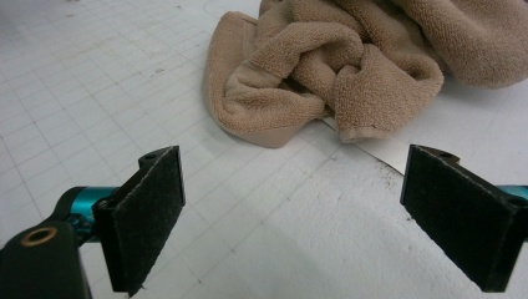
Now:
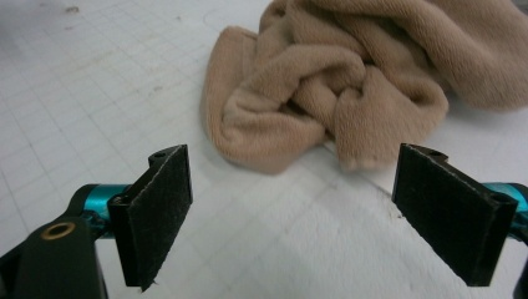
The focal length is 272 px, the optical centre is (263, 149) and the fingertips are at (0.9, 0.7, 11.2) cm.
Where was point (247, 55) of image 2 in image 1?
[247, 39]
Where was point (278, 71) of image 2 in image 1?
[279, 47]
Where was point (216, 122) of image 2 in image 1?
[218, 98]
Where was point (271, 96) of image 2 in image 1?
[272, 71]
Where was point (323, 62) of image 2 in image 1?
[322, 38]
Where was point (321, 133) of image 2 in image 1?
[321, 108]
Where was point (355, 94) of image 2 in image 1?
[353, 69]
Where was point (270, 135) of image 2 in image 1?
[272, 108]
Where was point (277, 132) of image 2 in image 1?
[278, 106]
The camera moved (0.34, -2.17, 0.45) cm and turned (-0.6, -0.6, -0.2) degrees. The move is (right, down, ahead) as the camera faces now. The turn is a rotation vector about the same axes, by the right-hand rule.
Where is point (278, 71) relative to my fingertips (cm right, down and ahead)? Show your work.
In image 1: (279, 47)
Lens distortion: small
Corrected for the turn = (279, 47) rotated by (0.6, 0.6, 0.2) degrees = (282, 44)
Disparity in y = 44 − 71 = -27 px
Pixels from centre = 44 − 149 = -105 px
Depth = (focal length × move down − pixels from centre × move ahead) ÷ disparity = (272 × (-2.17) − (-105) × 0.45) ÷ (-27) = (-590.24 − (-47.25)) ÷ (-27) = -542.99 ÷ (-27) = 20.1 cm
Right of the camera = (x − centre x) × depth ÷ focal length = (278 − 263) × 20.1 ÷ 272 = 1.1 cm
Down from the camera = (y − centre y) × depth ÷ focal length = (71 − 149) × 20.1 ÷ 272 = -5.8 cm
From the fingertips = (right, down, depth) − fingertips = (1.1, -5.8, 20.1) − (0.9, 0.7, 11.2) = (0.2, -6.5, 8.9) cm
Is that point where the fingertips would close? no
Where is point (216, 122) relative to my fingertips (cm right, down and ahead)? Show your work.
In image 1: (218, 98)
Lens distortion: small
Corrected for the turn = (218, 98) rotated by (0.6, 0.6, 0.2) degrees = (221, 95)
Disparity in y = 95 − 122 = -27 px
Pixels from centre = 95 − 149 = -54 px
Depth = (focal length × move down − pixels from centre × move ahead) ÷ disparity = (272 × (-2.17) − (-54) × 0.45) ÷ (-27) = (-590.24 − (-24.3)) ÷ (-27) = -565.94 ÷ (-27) = 21.0 cm
Right of the camera = (x − centre x) × depth ÷ focal length = (216 − 263) × 21.0 ÷ 272 = -3.6 cm
Down from the camera = (y − centre y) × depth ÷ focal length = (122 − 149) × 21.0 ÷ 272 = -2.1 cm
From the fingertips = (right, down, depth) − fingertips = (-3.6, -2.1, 21.0) − (0.9, 0.7, 11.2) = (-4.5, -2.8, 9.8) cm
Is that point where the fingertips would close? no
